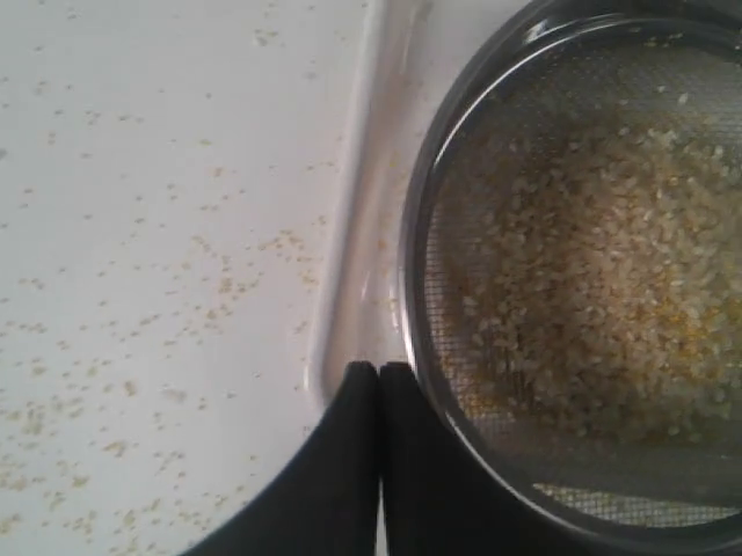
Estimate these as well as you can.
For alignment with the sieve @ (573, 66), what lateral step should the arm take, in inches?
Best guess: 3.0 in right.
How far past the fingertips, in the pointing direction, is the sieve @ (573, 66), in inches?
5.0 in more.
